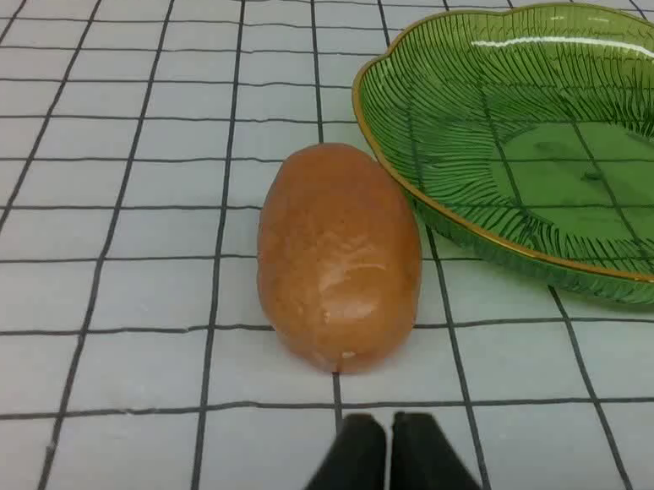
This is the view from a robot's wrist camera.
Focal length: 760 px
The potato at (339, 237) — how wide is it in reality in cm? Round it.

A gripper closing on the potato at (339, 237) needs an opening of about 6 cm.

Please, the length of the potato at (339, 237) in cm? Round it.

The overall length of the potato at (339, 237) works out to 9 cm.

